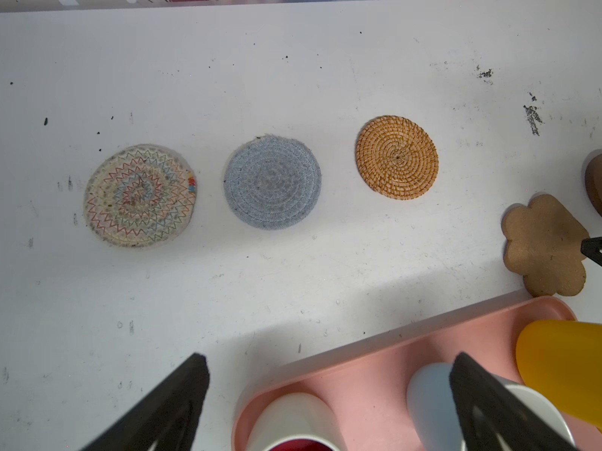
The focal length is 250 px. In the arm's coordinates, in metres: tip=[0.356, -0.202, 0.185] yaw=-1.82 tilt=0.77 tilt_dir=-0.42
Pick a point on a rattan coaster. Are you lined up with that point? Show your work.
Rattan coaster: pixel (142, 185)
Spot straight below the gripper: (300, 324)
Error right in the picture ≈ -0.167 m
Error up in the picture ≈ 0.131 m
Picture right, in the arm's axes = (cos(yaw), sin(yaw)) = (cos(-1.82), sin(-1.82)) = (-0.247, -0.969)
Picture up, in the arm's axes = (-sin(yaw), cos(yaw)) = (0.969, -0.247)
Move = error right × picture right + error up × picture up = -0.167 × (-0.247, -0.969) + 0.131 × (0.969, -0.247) = (0.168, 0.129) m
Goal = tip + move = (0.356, -0.202) + (0.168, 0.129) = (0.524, -0.073) m
Distance to move = √(0.168² + 0.129²) = 0.212 m
Lined up (within 0.02 m)? 0.212 ≥ 0.02, so no
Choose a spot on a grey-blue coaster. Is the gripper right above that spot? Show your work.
Grey-blue coaster: pixel (272, 179)
Spot straight below the gripper: (300, 324)
Error right in the picture ≈ -0.035 m
Error up in the picture ≈ 0.145 m
Picture right, in the arm's axes = (cos(yaw), sin(yaw)) = (cos(-1.82), sin(-1.82)) = (-0.247, -0.969)
Picture up, in the arm's axes = (-sin(yaw), cos(yaw)) = (0.969, -0.247)
Move = error right × picture right + error up × picture up = -0.035 × (-0.247, -0.969) + 0.145 × (0.969, -0.247) = (0.149, -0.002) m
Goal = tip + move = (0.356, -0.202) + (0.149, -0.002) = (0.505, -0.204) m
Distance to move = √(0.149² + (-0.002)²) = 0.149 m
Lined up (within 0.02 m)? 0.149 ≥ 0.02, so no
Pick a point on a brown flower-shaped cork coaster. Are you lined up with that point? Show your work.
Brown flower-shaped cork coaster: pixel (543, 230)
Spot straight below the gripper: (300, 324)
Error right in the picture ≈ 0.304 m
Error up in the picture ≈ 0.099 m
Picture right, in the arm's axes = (cos(yaw), sin(yaw)) = (cos(-1.82), sin(-1.82)) = (-0.247, -0.969)
Picture up, in the arm's axes = (-sin(yaw), cos(yaw)) = (0.969, -0.247)
Move = error right × picture right + error up × picture up = 0.304 × (-0.247, -0.969) + 0.099 × (0.969, -0.247) = (0.021, -0.319) m
Goal = tip + move = (0.356, -0.202) + (0.021, -0.319) = (0.377, -0.521) m
Distance to move = √(0.021² + (-0.319)²) = 0.320 m
Lined up (within 0.02 m)? 0.320 ≥ 0.02, so no
